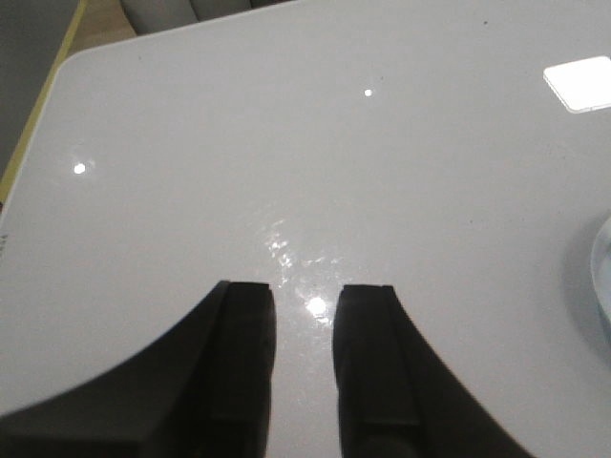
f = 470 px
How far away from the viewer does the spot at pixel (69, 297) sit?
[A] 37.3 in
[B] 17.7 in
[B] 17.7 in
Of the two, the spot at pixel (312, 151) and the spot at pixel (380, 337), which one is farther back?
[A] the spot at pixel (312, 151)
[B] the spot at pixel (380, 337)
[A] the spot at pixel (312, 151)
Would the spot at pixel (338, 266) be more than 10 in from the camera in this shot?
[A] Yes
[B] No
[A] Yes
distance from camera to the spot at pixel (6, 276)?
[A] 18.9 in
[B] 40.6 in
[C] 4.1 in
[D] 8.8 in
[A] 18.9 in
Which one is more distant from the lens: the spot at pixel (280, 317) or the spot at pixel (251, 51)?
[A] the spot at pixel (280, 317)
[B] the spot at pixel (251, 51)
[B] the spot at pixel (251, 51)
